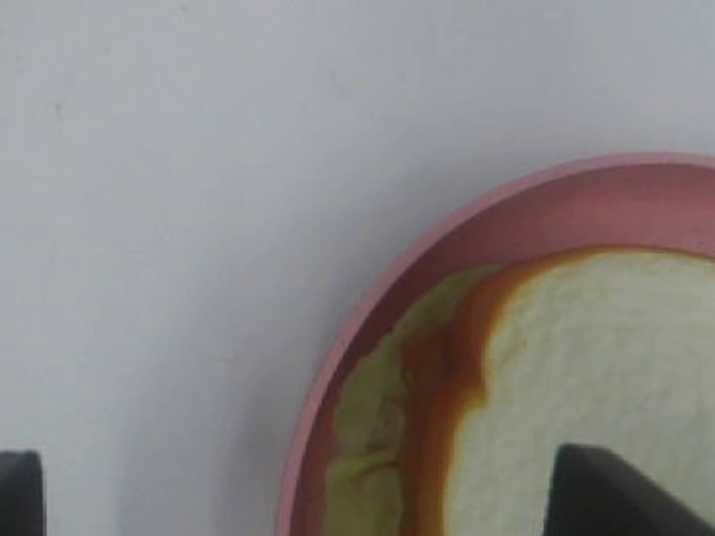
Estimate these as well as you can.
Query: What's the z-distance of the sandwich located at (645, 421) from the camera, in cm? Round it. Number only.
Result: 22
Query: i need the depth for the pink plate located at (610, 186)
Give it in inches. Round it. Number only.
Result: 10
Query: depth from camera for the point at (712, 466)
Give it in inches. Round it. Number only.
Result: 9
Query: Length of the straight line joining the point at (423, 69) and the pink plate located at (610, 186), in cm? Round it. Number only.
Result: 6
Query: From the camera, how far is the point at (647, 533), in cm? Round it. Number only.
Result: 10
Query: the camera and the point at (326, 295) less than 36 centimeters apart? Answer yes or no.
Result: yes
